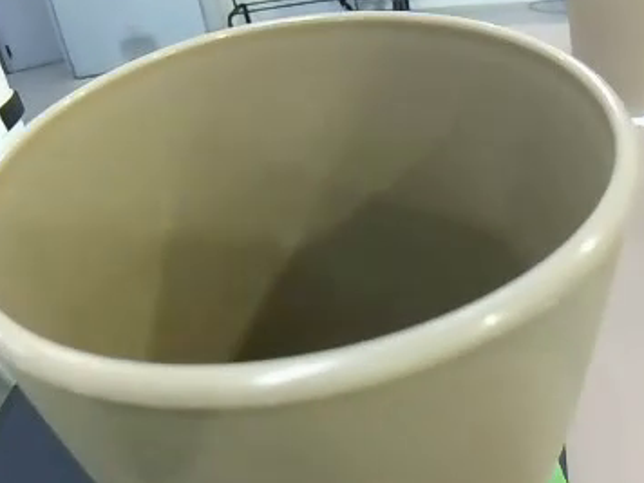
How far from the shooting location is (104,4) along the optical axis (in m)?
3.683

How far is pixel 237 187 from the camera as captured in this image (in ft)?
0.381

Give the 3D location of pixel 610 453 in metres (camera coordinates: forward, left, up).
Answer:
(0.210, -0.103, -0.075)

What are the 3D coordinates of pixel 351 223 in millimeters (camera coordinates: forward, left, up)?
(122, -6, 3)

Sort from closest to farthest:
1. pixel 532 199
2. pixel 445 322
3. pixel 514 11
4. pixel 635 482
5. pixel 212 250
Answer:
pixel 445 322, pixel 532 199, pixel 212 250, pixel 635 482, pixel 514 11

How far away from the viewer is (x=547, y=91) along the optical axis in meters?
0.085

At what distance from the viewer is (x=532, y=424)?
0.213 ft

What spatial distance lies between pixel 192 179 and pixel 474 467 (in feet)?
0.229

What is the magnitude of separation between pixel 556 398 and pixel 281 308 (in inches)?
2.86

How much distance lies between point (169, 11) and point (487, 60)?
153.89 inches

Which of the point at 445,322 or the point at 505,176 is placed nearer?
the point at 445,322

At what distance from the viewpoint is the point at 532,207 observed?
0.314 ft

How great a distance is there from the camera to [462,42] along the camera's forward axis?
0.096 metres

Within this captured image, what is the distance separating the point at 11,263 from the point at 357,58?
63 millimetres

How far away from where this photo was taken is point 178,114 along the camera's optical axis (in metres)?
0.105

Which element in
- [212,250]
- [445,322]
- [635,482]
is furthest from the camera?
[635,482]

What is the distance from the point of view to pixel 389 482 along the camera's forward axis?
0.197 feet

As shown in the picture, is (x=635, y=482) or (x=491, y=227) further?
(x=635, y=482)

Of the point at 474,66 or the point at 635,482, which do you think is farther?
the point at 635,482

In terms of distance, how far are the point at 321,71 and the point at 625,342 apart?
0.668 feet

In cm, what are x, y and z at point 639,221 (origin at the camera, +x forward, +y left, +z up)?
(31.6, -16.6, 1.2)

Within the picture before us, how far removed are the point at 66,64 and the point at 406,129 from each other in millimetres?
4754

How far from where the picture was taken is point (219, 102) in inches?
4.26
